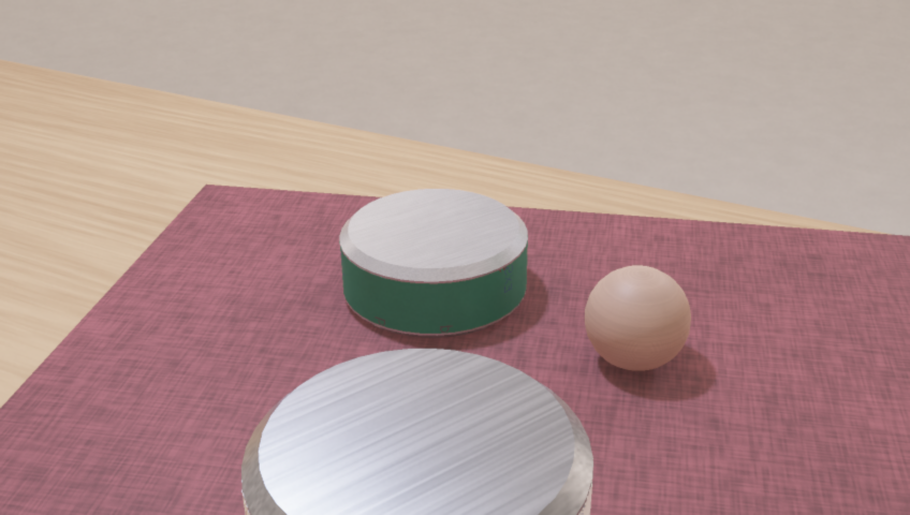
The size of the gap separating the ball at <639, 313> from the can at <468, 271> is 1.5 in.
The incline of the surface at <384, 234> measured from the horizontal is 0 degrees.
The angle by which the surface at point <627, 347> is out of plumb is 1 degree.
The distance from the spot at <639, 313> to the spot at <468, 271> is 2.9 in.
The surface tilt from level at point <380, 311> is 90 degrees.
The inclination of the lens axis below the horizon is 29 degrees.
